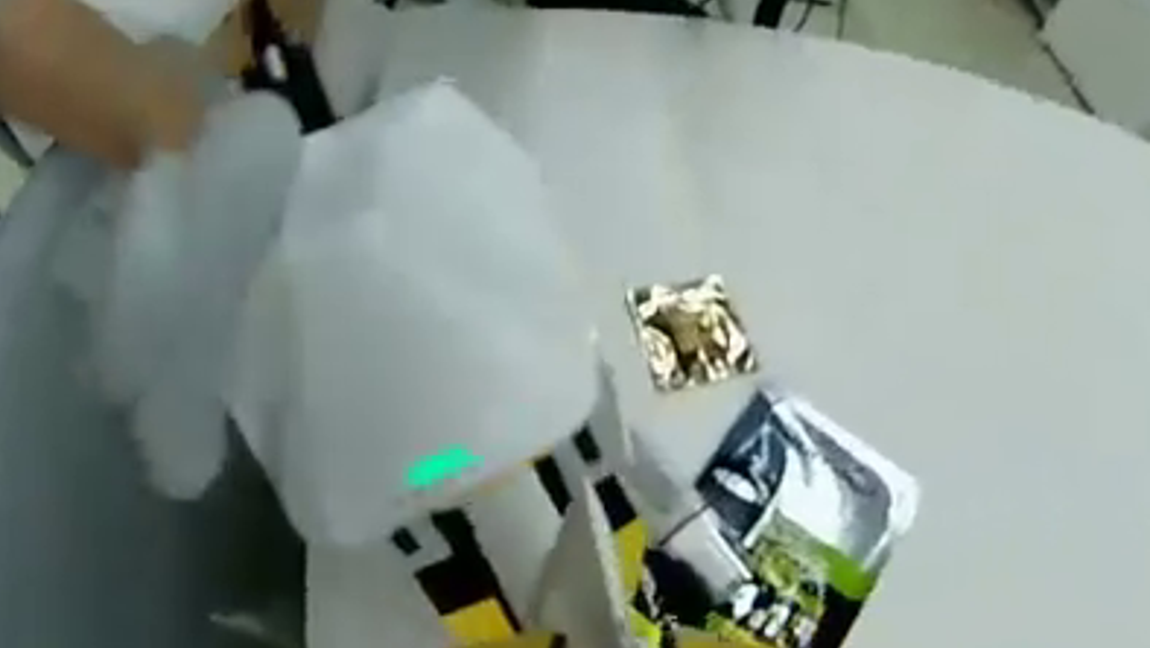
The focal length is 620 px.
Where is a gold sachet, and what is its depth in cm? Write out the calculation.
Pixel: (687, 328)
Edges: (639, 344), (739, 321)
Span in pixels = √((739 - 639)² + (344 - 321)²) = 103 px
Real span ≈ 6.1 cm
Distance = focal length × real span / span in pixels = 620 × 6.1 / 103 = 36.7 cm
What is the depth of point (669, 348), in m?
0.343
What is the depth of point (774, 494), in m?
0.312
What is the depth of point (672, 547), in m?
0.271
